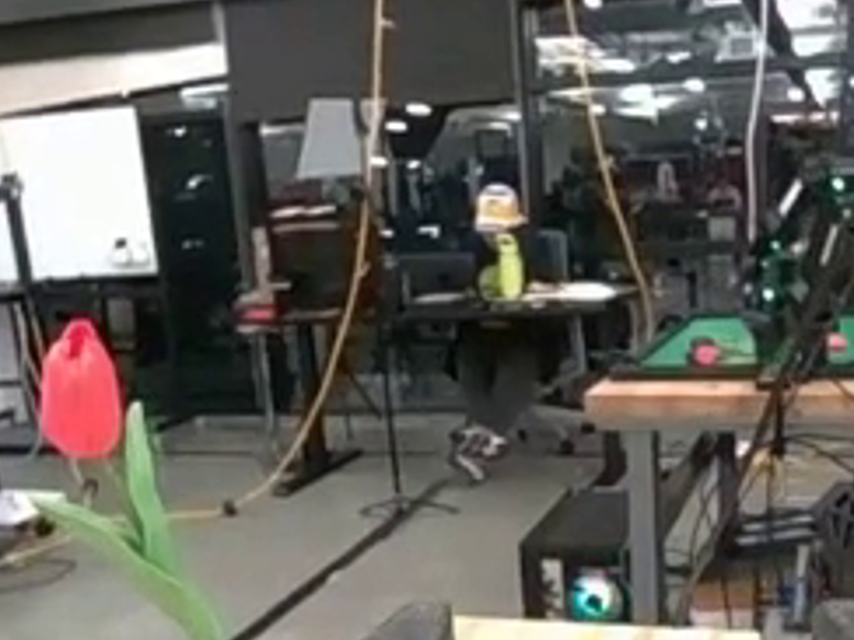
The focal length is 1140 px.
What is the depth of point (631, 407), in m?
2.135
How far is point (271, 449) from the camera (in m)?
5.437
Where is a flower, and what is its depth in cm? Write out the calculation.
Location: (78, 403)
Endpoints: (80, 320), (80, 456)
Size in the image = 456 - 320 = 136 px
True size ~ 5.2 cm
Distance from the camera = focal length * true size / size in the image = 1140 * 5.2 / 136 = 43.6 cm
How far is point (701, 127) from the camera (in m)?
4.992
